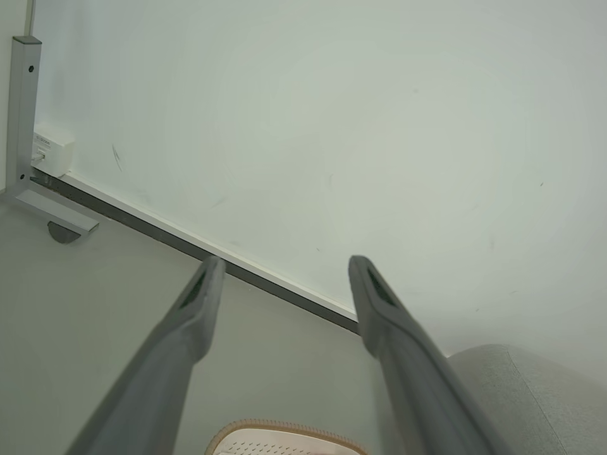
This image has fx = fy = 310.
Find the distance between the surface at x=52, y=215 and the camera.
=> ~598 millimetres.
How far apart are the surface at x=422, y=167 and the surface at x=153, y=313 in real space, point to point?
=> ~659 millimetres.
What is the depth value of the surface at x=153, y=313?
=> ~627 millimetres.
